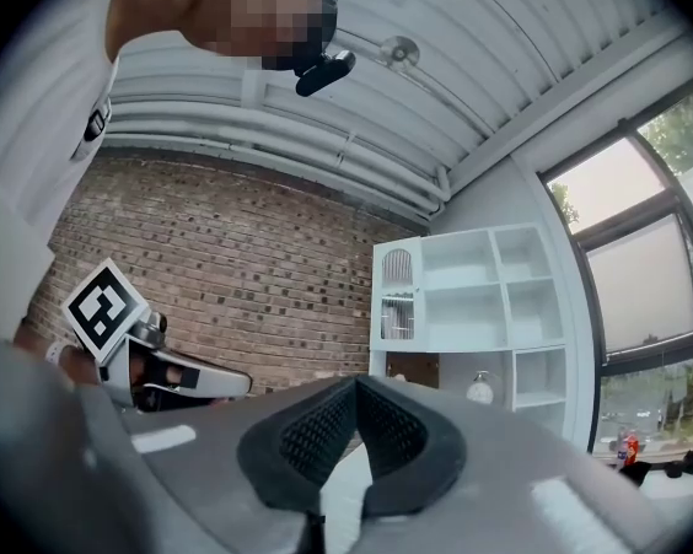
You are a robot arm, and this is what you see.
Camera-to-point at (237, 328) range?
(A) 368 mm
(B) 595 mm
(C) 228 mm
(D) 961 mm
D
depth of the point at (209, 167)
(A) 1179 mm
(B) 1792 mm
A
Is the camera closer to the point at (485, 332) than to the point at (288, 230)?
(A) Yes
(B) No
A
Which of the point at (444, 364) or the point at (403, 436) is the shorter distance from the camera?
(A) the point at (444, 364)
(B) the point at (403, 436)
B
